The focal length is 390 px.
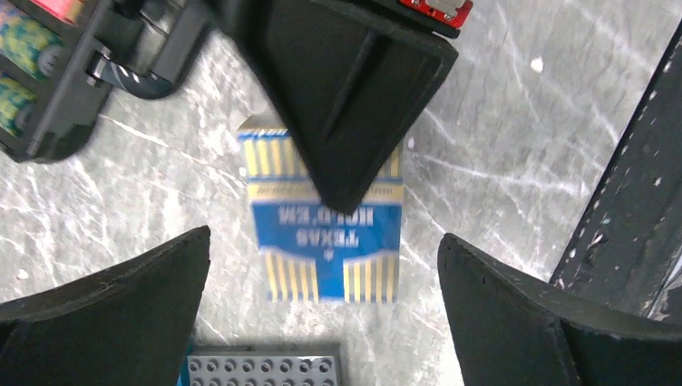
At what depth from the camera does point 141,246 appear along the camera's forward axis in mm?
356

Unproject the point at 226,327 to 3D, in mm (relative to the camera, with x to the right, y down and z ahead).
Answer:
(-100, 118, 341)

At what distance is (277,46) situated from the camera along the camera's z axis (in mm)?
124

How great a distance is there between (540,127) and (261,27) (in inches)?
9.33

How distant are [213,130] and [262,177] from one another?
0.192 meters

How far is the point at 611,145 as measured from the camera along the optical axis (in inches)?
10.85

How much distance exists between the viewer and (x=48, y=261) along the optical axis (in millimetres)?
378

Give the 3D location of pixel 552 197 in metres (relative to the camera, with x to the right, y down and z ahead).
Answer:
(0.154, 0.003, 0.284)

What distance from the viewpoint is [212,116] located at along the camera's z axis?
0.339 m

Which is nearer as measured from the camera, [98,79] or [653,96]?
[653,96]

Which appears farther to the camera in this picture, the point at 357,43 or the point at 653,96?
the point at 653,96

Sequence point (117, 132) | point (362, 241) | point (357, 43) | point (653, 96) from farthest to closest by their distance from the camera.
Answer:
point (117, 132) > point (653, 96) > point (362, 241) > point (357, 43)

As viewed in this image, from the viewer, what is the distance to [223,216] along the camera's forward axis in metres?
0.339

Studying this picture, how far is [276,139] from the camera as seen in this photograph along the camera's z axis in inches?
6.25

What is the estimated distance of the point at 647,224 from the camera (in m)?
0.270

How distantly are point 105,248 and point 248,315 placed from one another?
0.505ft

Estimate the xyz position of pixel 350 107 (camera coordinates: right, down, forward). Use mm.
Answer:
(3, -29, 132)

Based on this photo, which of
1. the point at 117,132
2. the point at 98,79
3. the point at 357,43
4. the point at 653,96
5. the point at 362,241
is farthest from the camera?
the point at 117,132

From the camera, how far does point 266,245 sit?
182 mm

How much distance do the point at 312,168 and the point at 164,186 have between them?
0.250m

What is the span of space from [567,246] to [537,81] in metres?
0.123

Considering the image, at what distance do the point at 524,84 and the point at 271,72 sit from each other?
0.228 m

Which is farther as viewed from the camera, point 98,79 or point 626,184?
point 98,79
